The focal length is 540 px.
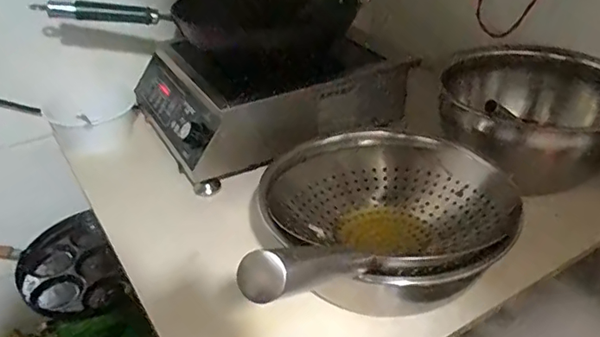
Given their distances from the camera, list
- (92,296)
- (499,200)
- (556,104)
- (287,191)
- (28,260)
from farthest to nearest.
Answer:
(28,260)
(92,296)
(556,104)
(287,191)
(499,200)

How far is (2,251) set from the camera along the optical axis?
3.724 ft

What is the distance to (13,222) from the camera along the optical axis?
127.9 cm

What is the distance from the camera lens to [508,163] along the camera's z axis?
2.566 feet

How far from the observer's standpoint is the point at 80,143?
0.984 metres

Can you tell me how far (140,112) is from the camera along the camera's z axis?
1.017m

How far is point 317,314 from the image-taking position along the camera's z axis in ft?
2.077

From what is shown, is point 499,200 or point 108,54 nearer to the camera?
point 499,200

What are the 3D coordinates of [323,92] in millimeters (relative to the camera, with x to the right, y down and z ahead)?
(38, -123, 860)

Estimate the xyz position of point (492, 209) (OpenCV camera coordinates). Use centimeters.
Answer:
(23.5, 5.0, 65.6)

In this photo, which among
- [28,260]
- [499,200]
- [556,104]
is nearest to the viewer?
[499,200]

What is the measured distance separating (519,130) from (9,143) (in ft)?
3.058

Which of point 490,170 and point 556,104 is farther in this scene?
point 556,104

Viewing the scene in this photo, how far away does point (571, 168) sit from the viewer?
0.782 metres

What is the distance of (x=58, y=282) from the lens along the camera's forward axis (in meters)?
1.052

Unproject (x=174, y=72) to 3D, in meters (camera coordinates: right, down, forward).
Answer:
(-0.222, -0.170, 0.948)

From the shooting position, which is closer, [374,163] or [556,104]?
[374,163]

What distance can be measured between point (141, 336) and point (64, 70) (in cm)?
54.6

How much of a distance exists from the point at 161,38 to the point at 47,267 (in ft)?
1.819

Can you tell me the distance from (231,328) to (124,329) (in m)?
0.486

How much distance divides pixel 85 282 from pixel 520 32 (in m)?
0.941

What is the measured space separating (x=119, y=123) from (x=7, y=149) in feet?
0.872

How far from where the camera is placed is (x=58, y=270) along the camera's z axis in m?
1.121
